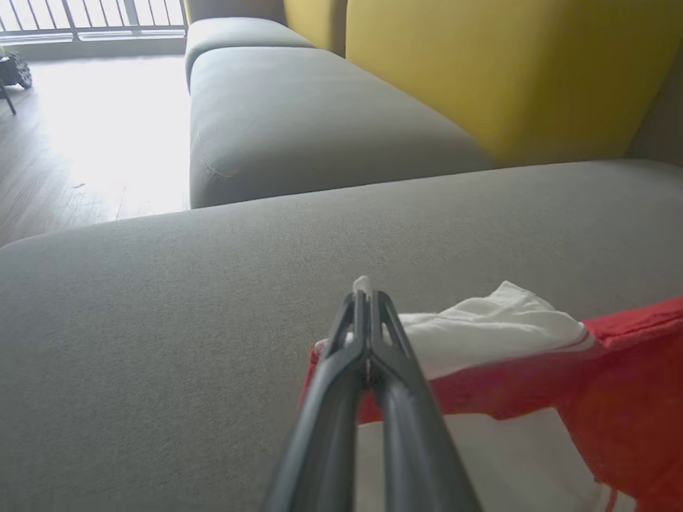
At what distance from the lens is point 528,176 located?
47.9cm

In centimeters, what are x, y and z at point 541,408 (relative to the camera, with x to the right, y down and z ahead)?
(11.4, 8.8, 18.6)

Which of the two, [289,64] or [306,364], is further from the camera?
[289,64]

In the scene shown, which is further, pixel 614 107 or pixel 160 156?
pixel 160 156

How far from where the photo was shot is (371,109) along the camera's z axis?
0.750 m

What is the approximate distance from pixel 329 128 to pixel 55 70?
118.75 inches

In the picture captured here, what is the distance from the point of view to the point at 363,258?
31.2 cm

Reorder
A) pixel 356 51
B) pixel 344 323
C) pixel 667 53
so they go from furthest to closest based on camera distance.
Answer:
pixel 356 51
pixel 667 53
pixel 344 323

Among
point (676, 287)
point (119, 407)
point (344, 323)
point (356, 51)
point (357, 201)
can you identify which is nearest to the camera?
point (344, 323)

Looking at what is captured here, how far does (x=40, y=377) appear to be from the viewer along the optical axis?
226 millimetres

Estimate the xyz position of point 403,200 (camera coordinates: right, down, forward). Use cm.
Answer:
(7.4, -6.6, 41.1)

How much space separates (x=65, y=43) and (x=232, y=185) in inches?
137.31

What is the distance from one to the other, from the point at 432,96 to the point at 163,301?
0.863m

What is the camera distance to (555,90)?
60.8cm

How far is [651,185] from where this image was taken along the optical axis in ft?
1.531

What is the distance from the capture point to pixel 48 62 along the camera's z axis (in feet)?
9.167

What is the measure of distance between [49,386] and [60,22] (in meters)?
3.960

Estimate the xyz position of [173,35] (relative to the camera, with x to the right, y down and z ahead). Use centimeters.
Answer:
(-142.5, -187.2, 306.4)

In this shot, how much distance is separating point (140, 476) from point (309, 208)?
0.288m

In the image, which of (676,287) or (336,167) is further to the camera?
(336,167)

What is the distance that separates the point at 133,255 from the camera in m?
0.330

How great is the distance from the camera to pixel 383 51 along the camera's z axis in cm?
113.6

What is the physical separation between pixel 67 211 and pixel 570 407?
134.1 cm
